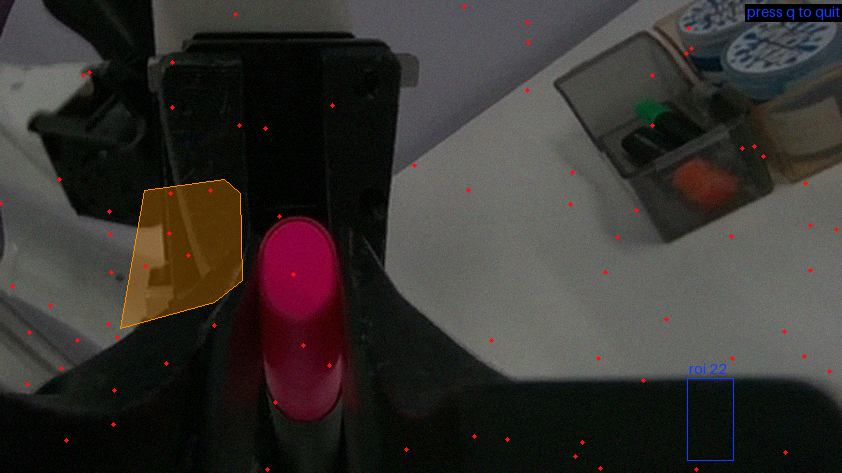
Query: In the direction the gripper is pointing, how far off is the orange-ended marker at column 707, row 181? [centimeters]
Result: 17.8 cm.
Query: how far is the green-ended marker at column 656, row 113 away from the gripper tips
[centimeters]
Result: 44.2 cm.
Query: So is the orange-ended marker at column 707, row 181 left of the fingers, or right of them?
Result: Right.
